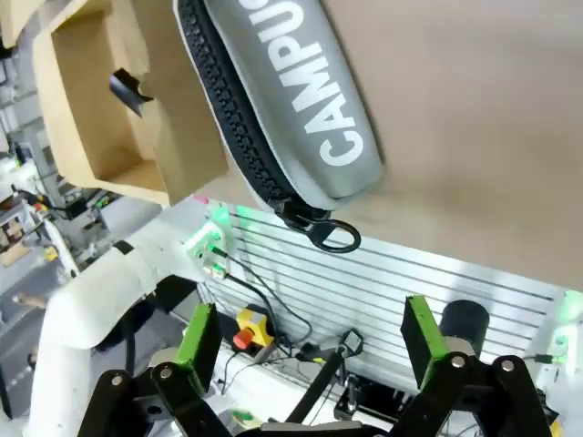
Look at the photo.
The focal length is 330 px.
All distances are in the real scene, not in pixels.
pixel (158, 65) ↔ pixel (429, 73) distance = 0.225 m.
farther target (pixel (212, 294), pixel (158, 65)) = Pixel (212, 294).
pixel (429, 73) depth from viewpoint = 0.199 m.
